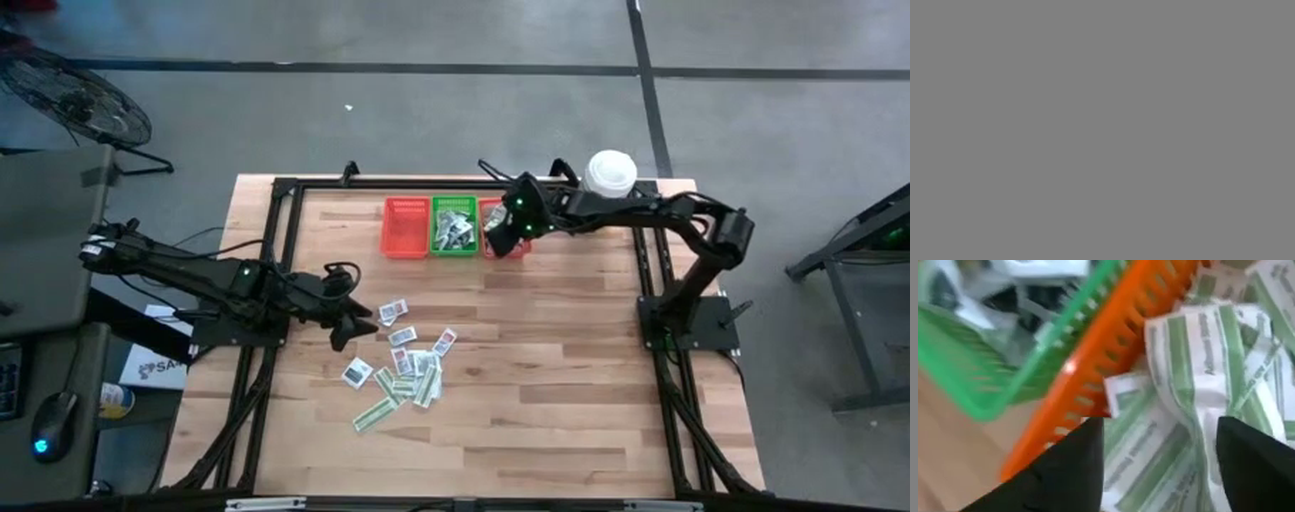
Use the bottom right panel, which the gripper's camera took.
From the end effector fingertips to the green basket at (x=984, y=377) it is 9.0 centimetres.
